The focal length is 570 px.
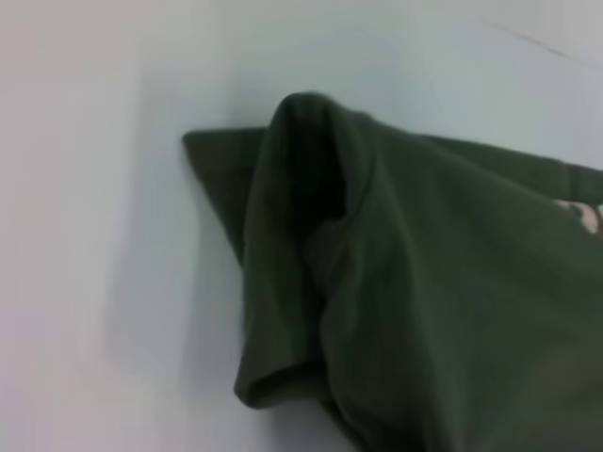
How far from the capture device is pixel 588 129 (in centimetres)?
39.5

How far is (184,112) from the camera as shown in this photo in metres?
0.239

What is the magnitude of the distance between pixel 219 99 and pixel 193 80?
13 mm

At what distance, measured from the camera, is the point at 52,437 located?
176mm

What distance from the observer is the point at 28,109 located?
0.206 meters

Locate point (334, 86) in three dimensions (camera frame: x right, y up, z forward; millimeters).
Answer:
(20, 72, 288)

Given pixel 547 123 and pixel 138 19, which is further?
pixel 547 123

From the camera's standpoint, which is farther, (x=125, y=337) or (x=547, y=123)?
(x=547, y=123)

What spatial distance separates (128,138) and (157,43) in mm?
49

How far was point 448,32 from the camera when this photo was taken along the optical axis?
13.85 inches

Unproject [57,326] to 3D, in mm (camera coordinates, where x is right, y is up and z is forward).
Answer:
(-77, -31, 187)

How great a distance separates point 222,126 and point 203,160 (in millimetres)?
24

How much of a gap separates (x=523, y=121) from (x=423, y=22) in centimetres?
8.8

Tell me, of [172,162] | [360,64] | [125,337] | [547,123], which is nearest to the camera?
[125,337]

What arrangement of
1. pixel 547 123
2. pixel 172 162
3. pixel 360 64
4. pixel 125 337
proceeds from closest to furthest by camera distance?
pixel 125 337
pixel 172 162
pixel 360 64
pixel 547 123

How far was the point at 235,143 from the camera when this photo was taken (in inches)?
9.27

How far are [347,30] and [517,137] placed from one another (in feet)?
0.416

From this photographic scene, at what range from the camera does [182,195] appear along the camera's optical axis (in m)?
0.225

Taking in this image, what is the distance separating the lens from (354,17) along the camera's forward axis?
12.31 inches

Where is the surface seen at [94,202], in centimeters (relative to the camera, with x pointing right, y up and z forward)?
(-7.2, 1.0, 20.7)

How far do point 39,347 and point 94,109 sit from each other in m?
0.091

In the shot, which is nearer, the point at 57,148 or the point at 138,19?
the point at 57,148

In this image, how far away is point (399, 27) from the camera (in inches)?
12.95
